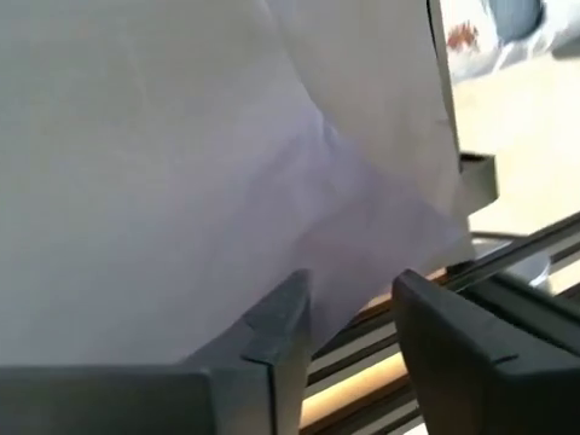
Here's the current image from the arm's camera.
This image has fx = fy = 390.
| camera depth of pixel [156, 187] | 17.0cm |
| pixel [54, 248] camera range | 16.8cm |
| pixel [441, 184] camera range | 21.1cm |
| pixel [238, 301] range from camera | 19.6cm |
